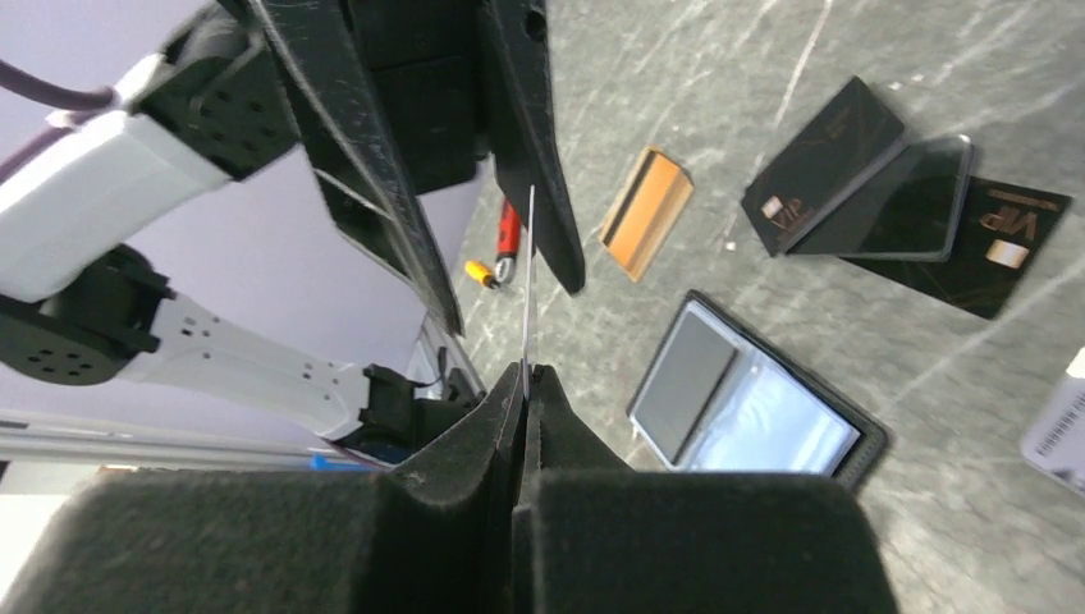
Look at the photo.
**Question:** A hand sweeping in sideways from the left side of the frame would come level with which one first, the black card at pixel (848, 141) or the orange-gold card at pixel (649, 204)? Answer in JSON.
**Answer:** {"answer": "the orange-gold card"}

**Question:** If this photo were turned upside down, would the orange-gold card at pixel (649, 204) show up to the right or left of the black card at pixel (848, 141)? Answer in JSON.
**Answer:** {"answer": "right"}

